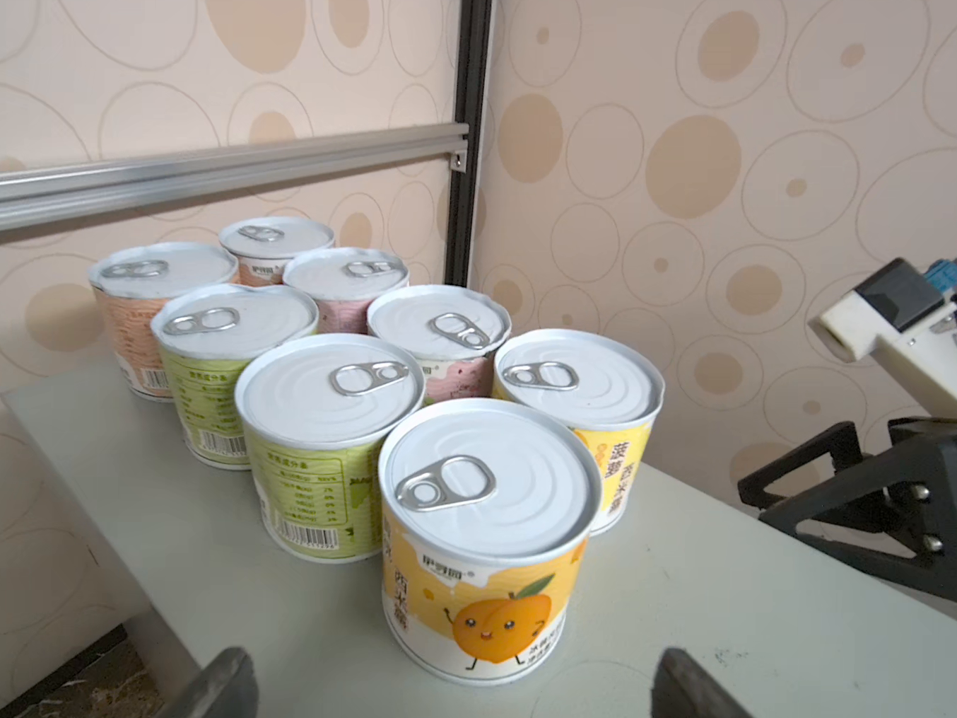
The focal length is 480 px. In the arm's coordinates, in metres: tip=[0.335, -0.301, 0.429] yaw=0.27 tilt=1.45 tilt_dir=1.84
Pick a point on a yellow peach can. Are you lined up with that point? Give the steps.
Yellow peach can: pixel (485, 545)
Spot straight below the gripper: below the image
Error right in the image ≈ 0.012 m
Error up in the image ≈ 0.043 m
Image right, in the arm's axes = (cos(yaw), sin(yaw)) = (cos(0.27), sin(0.27)) = (0.964, 0.267)
Image up, in the arm's axes = (-sin(yaw), cos(yaw)) = (-0.267, 0.964)
Move = error right * image right + error up * image up = 0.012 * (0.964, 0.267) + 0.043 * (-0.267, 0.964) = (0.000, 0.045) m
New position = tip + move = (0.335, -0.301) + (0.000, 0.045) = (0.335, -0.256) m
Distance to move = sqrt(0.000^2 + 0.045^2) = 0.045 m
Lined up (within 0.02 m)? 0.045 >= 0.02, so no
